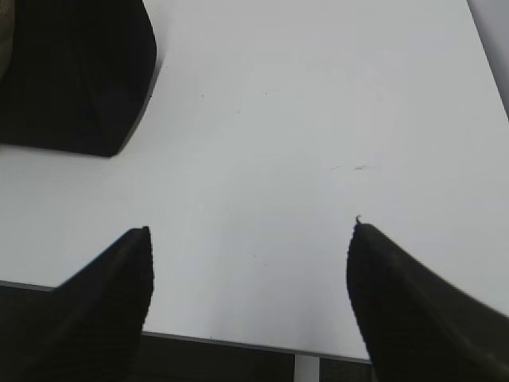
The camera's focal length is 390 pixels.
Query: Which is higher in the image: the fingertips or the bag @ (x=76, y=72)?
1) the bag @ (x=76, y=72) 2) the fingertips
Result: 1) the bag @ (x=76, y=72)
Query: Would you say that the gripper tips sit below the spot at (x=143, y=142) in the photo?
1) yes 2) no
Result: 1) yes
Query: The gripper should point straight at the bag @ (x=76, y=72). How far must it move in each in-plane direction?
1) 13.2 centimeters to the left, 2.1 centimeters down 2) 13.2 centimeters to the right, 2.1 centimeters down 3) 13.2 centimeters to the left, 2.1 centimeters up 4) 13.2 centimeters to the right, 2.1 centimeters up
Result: 3) 13.2 centimeters to the left, 2.1 centimeters up
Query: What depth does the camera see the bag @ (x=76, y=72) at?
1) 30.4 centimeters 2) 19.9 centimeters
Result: 1) 30.4 centimeters
